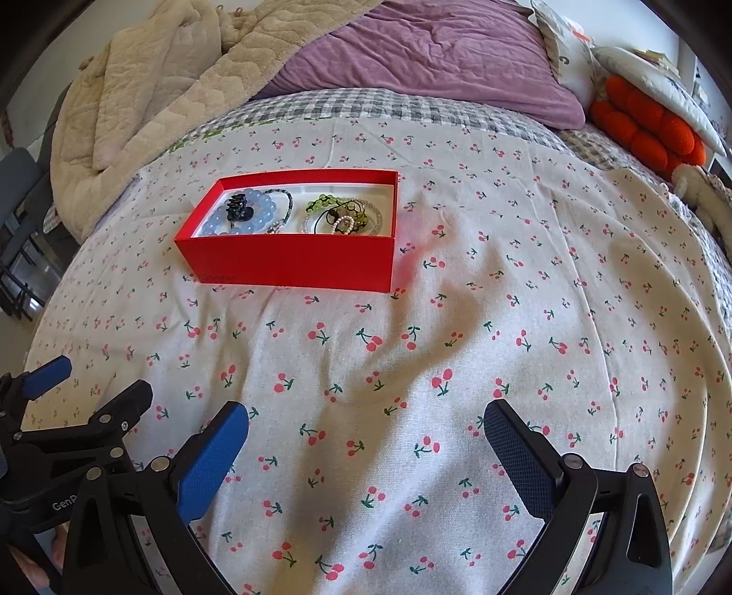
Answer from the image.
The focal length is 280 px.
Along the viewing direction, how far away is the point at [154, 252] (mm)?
The point at [154, 252] sits about 247 mm away.

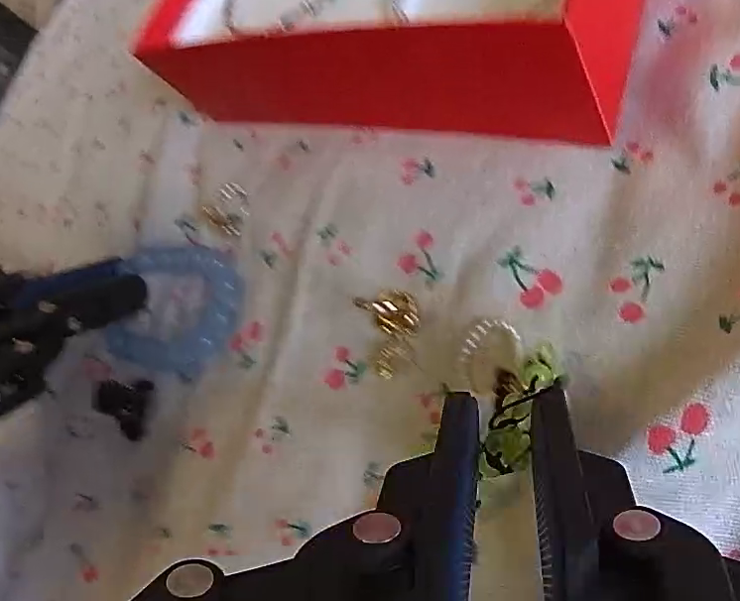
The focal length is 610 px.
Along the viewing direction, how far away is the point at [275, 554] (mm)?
The point at [275, 554] sits about 182 mm away.

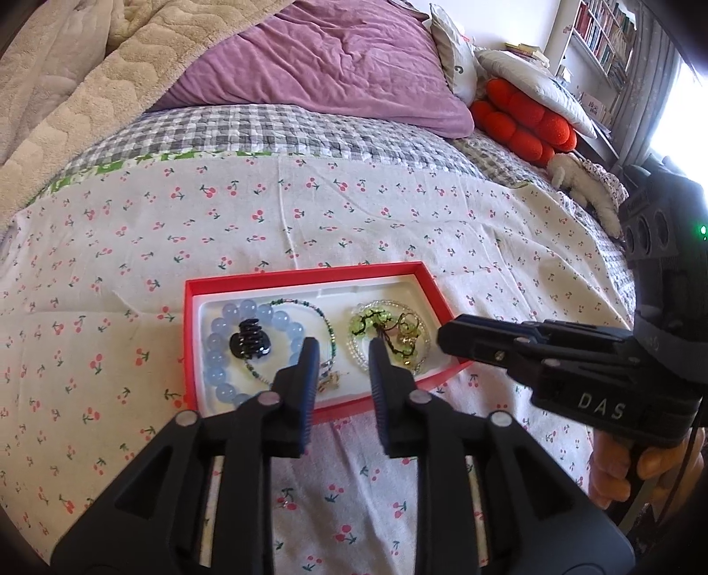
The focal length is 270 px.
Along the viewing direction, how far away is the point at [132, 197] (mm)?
The point at [132, 197] sits about 226 mm away.

